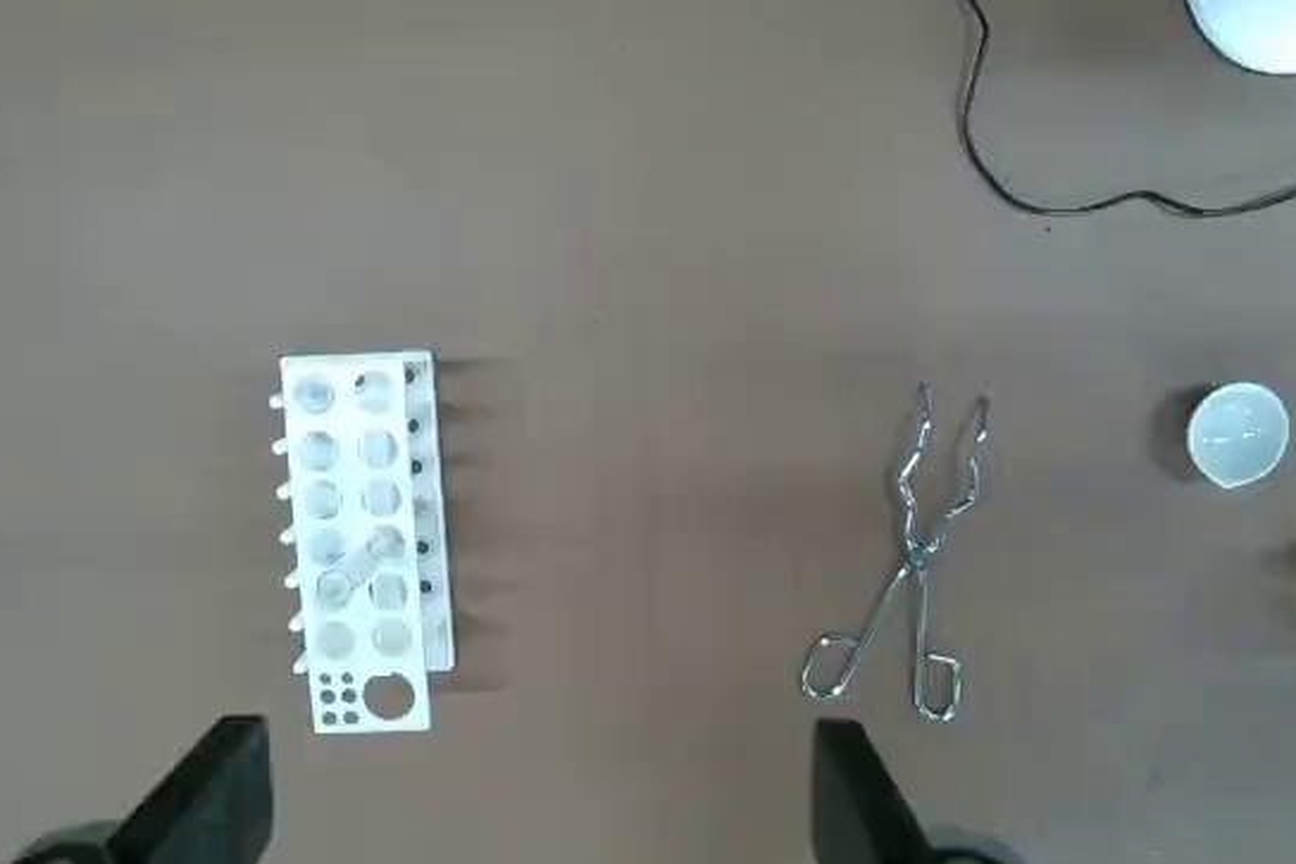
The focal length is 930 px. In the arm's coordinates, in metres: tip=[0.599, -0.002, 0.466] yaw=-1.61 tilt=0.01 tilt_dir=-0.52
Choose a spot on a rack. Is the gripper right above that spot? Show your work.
Rack: pixel (368, 539)
Where the gripper would land: (593, 426)
Offset right in the picture ≈ -0.130 m
Offset up in the picture ≈ -0.054 m
Picture right, in the arm's axes = (cos(yaw), sin(yaw)) = (cos(-1.61), sin(-1.61)) = (-0.039, -0.999)
Picture up, in the arm's axes = (-sin(yaw), cos(yaw)) = (0.999, -0.039)
Move = offset right × picture right + offset up × picture up = -0.130 × (-0.039, -0.999) + (-0.054) × (0.999, -0.039) = (-0.049, 0.132) m
Goal = tip + move = (0.599, -0.002) + (-0.049, 0.132) = (0.550, 0.130) m
Distance to move = √((-0.049)² + 0.132²) = 0.141 m
Lined up (within 0.02 m)? 0.141 ≥ 0.02, so no
